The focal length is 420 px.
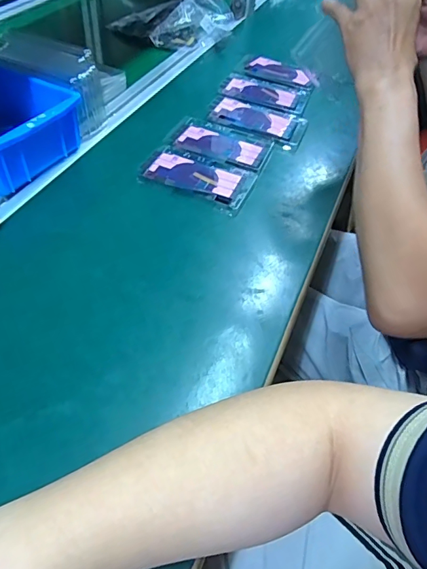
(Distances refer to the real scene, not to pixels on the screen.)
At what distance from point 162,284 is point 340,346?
33.2 centimetres

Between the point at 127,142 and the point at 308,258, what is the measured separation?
27.4cm

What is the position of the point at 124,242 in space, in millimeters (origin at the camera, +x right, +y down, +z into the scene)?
(-87, -41, 417)

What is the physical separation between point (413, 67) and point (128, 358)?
0.375 m

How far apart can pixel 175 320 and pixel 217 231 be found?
121mm

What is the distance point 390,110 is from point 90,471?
380 mm

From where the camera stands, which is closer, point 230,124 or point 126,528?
point 126,528

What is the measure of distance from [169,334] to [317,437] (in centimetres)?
15.3

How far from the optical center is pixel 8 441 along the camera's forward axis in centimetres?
29.0

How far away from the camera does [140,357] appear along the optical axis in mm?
341

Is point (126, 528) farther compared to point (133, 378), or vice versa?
point (133, 378)

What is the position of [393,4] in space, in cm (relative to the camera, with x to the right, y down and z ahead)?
(16.6, -25.8, 39.2)

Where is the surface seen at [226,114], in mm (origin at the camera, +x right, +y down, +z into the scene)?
(17, -231, 578)

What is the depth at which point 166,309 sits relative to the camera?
375 millimetres

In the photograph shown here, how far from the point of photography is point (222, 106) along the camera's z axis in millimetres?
589

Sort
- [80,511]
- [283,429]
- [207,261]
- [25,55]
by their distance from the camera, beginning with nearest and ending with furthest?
[80,511] → [283,429] → [207,261] → [25,55]

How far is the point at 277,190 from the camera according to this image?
49.1 cm

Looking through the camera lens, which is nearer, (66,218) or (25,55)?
(66,218)

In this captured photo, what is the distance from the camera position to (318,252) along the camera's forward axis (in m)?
0.426

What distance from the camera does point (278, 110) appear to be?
0.597 metres

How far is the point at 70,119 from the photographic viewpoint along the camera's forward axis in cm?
47.6

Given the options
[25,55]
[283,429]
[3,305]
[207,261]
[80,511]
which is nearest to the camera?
[80,511]

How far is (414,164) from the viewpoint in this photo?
363 mm
